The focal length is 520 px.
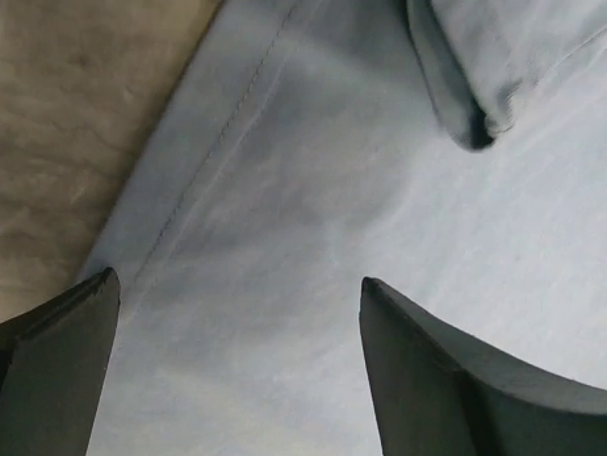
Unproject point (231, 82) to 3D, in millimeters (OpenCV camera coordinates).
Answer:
(-20, -40, 139)

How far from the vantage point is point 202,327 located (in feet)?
0.598

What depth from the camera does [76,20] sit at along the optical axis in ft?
0.372

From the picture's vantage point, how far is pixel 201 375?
0.640ft

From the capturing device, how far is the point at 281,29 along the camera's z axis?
0.138 metres

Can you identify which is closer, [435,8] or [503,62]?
[435,8]

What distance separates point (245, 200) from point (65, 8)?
7.4cm

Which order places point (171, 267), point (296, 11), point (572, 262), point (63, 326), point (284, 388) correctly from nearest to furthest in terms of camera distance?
point (63, 326)
point (296, 11)
point (171, 267)
point (284, 388)
point (572, 262)

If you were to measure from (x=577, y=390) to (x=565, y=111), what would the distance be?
0.538ft

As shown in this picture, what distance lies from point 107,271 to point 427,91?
0.117 metres

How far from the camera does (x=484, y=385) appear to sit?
0.076 meters

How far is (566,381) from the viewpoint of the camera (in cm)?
8.2

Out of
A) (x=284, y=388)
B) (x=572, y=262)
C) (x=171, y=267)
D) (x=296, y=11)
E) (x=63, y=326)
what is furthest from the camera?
(x=572, y=262)

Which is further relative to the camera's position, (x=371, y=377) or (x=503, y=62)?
(x=503, y=62)

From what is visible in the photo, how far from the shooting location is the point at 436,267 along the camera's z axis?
227 millimetres

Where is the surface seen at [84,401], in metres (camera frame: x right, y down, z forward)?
(-0.052, 0.041, 0.118)

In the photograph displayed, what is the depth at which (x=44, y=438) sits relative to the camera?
9.6 centimetres

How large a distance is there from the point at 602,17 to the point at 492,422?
0.178 meters

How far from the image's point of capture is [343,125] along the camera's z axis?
0.164m

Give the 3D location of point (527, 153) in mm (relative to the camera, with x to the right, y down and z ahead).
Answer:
(89, -30, 213)

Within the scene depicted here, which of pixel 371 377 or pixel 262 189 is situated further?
pixel 262 189

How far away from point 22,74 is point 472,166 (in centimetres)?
15.8

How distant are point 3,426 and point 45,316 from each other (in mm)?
28
